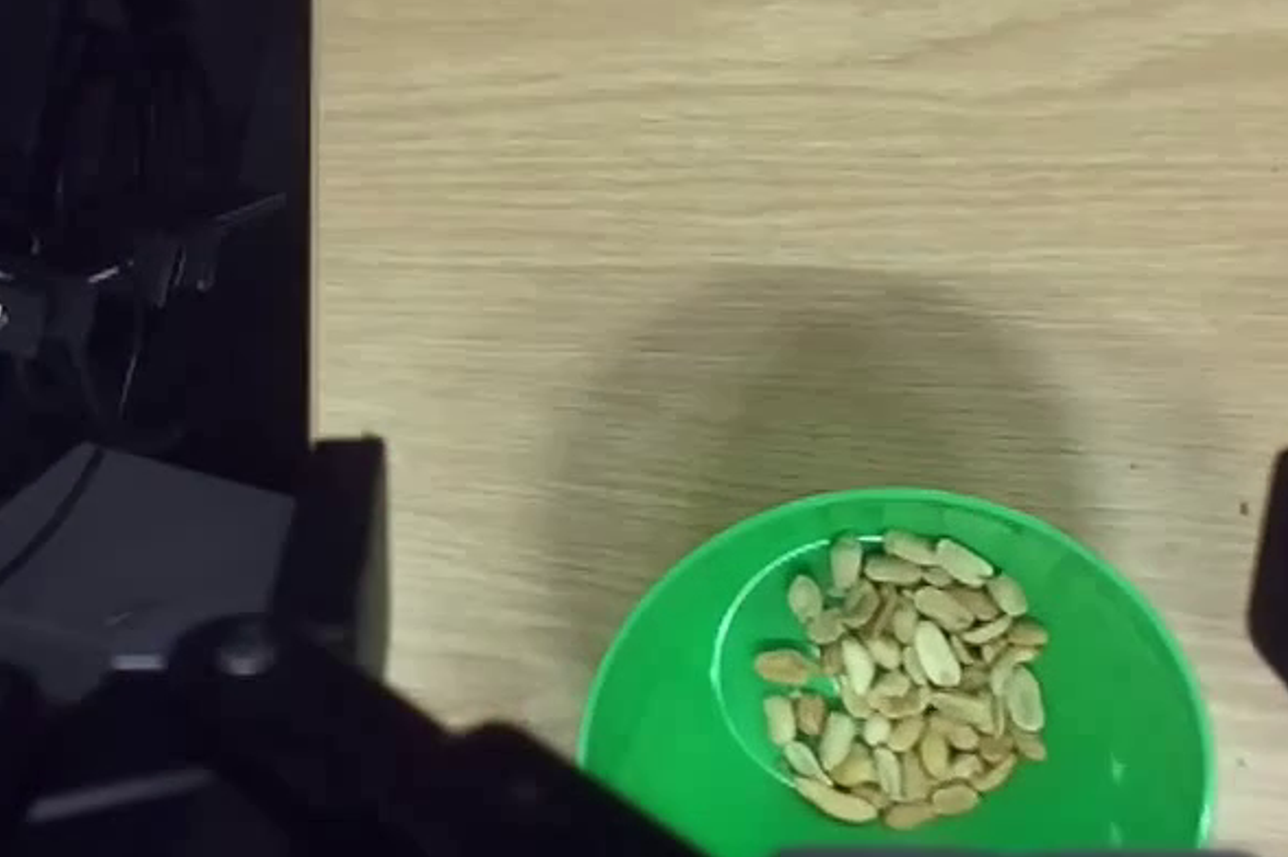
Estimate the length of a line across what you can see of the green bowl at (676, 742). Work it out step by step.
Real span ~ 14.8 cm
Edge pixels: (592, 687), (1184, 661)
Apparent span = sqrt((1184 - 592)**2 + (687 - 661)**2) = 593 px
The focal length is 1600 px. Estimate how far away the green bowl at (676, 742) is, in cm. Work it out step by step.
Depth = focal length * real span / apparent span = 1600 * 14.8 / 593 = 39.9 cm
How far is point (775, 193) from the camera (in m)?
0.443
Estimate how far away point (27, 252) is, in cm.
43.4
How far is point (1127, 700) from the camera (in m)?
0.424
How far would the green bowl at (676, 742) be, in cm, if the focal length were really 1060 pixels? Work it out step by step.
Depth = focal length * real span / apparent span = 1060 * 14.8 / 593 = 26.5 cm
